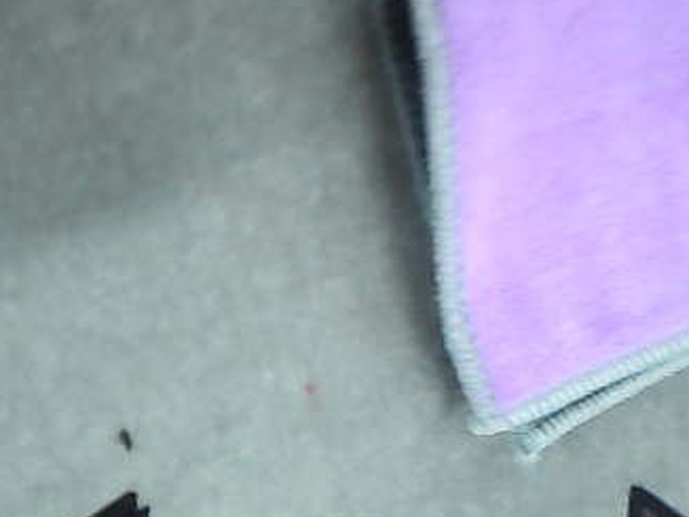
depth of the surface at (7, 374): 0.203 m
lens-to-surface at (157, 136) distance: 0.210 m
the surface at (301, 117) distance from lens: 0.221 m
